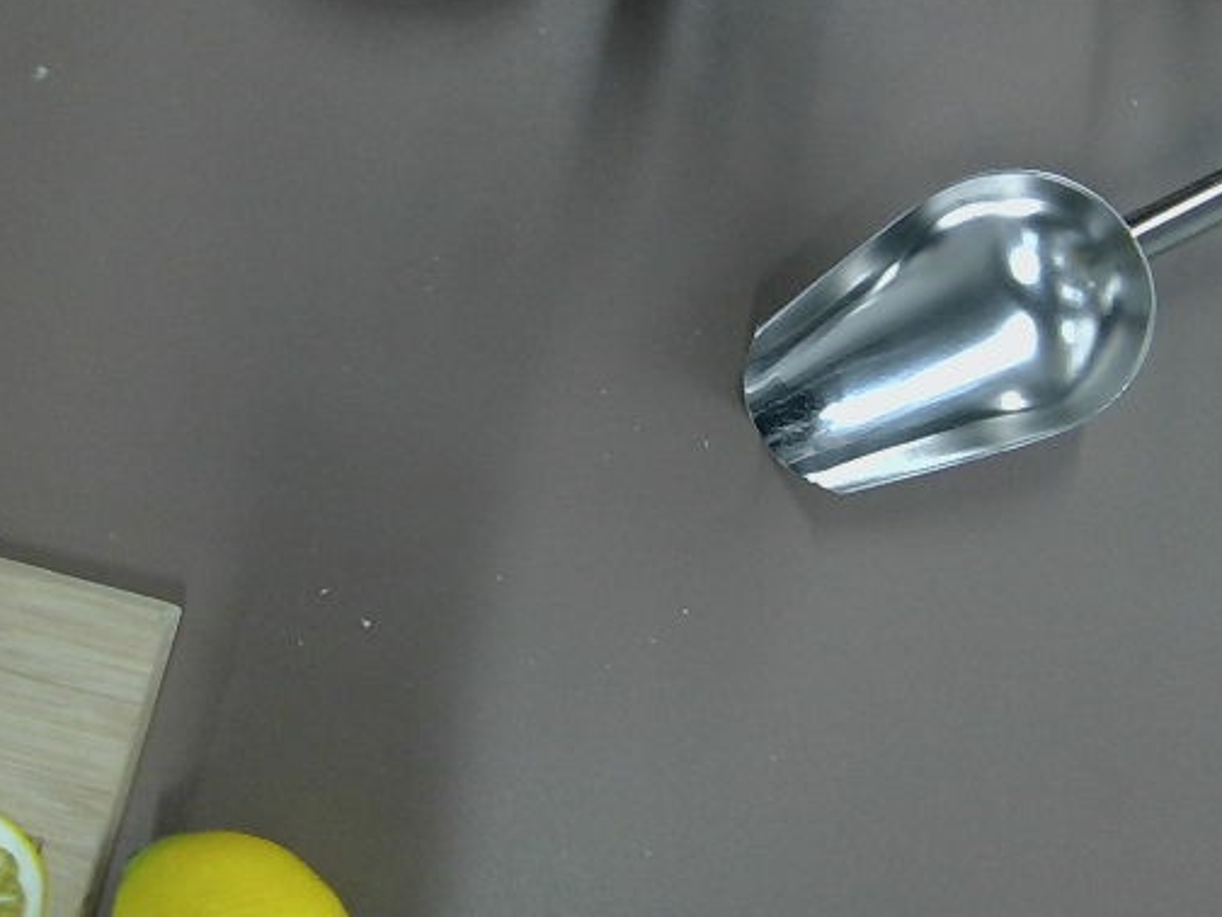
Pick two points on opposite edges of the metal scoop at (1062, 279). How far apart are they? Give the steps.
Actual span ~ 8.9 cm
Edge pixels: (1026, 171), (1104, 405)
Span in pixels = sqrt((1104 - 1026)**2 + (405 - 171)**2) = 247 px
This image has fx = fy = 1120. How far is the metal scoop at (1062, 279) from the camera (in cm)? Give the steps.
Distance = focal length * actual span / span in pixels = 1120 * 8.9 / 247 = 40.4 cm
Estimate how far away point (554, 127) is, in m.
0.45
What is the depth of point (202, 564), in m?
0.41
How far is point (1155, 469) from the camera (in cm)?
43.6
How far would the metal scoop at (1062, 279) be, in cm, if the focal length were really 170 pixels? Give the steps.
Distance = focal length * actual span / span in pixels = 170 * 8.9 / 247 = 6.1 cm
